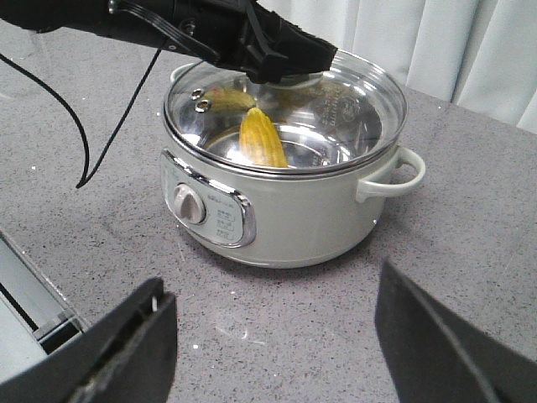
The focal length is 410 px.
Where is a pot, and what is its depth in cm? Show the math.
Position in the image: (299, 214)
Endpoints: (161, 171), (412, 151)
Apparent span = sqrt((412 - 161)^2 + (171 - 151)^2) = 252 px
True span ≈ 23.9 cm
Depth = focal length * true span / apparent span = 410 * 23.9 / 252 = 38.9 cm
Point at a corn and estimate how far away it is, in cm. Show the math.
Position in the image: (260, 143)
Endpoints: (240, 147), (277, 134)
Apparent span = sqrt((277 - 240)^2 + (147 - 134)^2) = 39 px
True span ≈ 4.5 cm
Depth = focal length * true span / apparent span = 410 * 4.5 / 39 = 47.3 cm
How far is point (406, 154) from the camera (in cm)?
38.8
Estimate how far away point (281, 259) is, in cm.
39.1
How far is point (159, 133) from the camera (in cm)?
61.5
